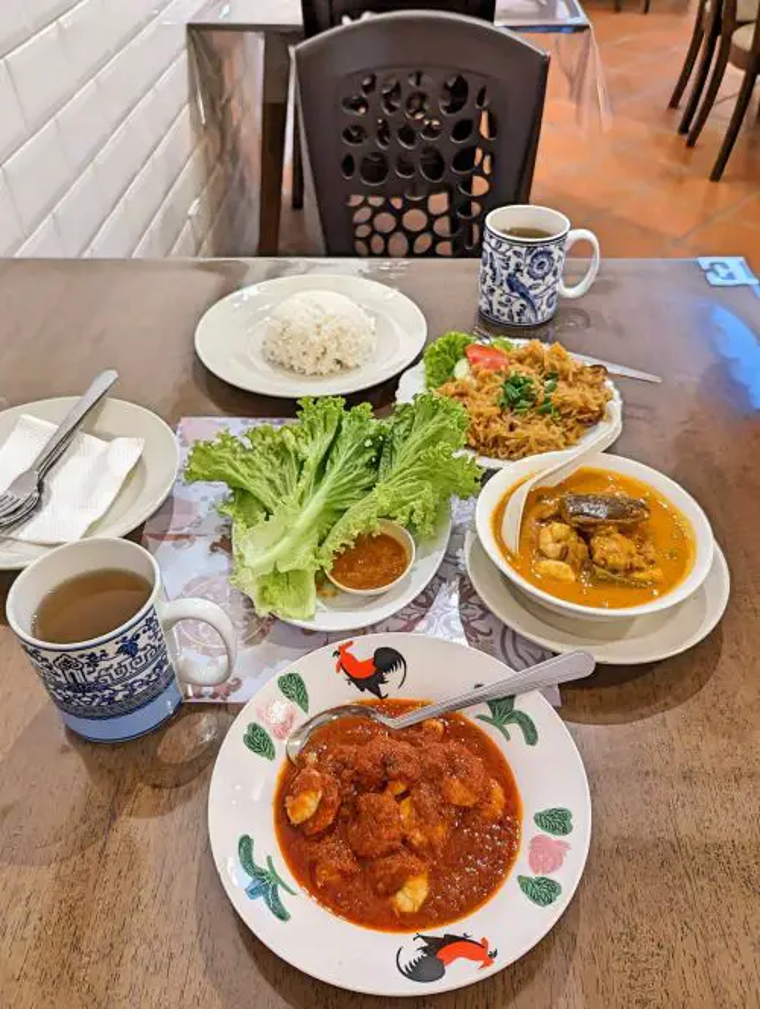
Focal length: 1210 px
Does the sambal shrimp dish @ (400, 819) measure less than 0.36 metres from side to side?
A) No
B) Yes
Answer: B
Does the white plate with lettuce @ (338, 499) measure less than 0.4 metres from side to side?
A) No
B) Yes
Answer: B
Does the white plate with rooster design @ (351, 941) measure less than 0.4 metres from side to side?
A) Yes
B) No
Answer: A
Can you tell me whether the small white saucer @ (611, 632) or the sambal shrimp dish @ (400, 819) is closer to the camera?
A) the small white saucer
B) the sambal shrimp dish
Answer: B
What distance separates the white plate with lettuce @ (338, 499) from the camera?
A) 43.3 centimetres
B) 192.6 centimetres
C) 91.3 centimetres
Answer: C
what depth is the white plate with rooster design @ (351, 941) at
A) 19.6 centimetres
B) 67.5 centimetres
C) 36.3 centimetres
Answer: B
